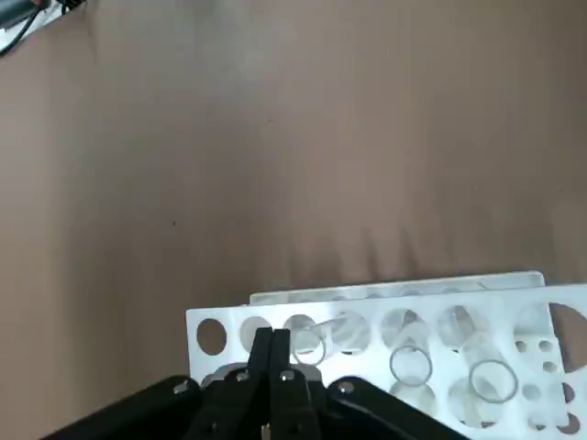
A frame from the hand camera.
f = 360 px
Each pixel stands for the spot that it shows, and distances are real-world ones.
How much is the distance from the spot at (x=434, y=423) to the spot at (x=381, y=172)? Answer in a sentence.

The segment joining the spot at (x=434, y=423) and the spot at (x=381, y=172) has a length of 21.8 centimetres.

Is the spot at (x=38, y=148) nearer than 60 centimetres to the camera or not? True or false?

true

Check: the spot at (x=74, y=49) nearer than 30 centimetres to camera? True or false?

false

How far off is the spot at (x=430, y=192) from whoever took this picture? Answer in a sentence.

The z-distance from the camera to the spot at (x=430, y=192) is 26.9 centimetres.

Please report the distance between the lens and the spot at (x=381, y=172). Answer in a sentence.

The spot at (x=381, y=172) lies at roughly 28.3 centimetres from the camera.

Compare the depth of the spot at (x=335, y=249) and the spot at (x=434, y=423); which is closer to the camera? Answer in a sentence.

Of the spot at (x=335, y=249) and the spot at (x=434, y=423), nearest the camera position is the spot at (x=434, y=423).

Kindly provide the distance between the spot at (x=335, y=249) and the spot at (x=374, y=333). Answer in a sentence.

The distance from the spot at (x=335, y=249) to the spot at (x=374, y=333) is 11.3 centimetres.

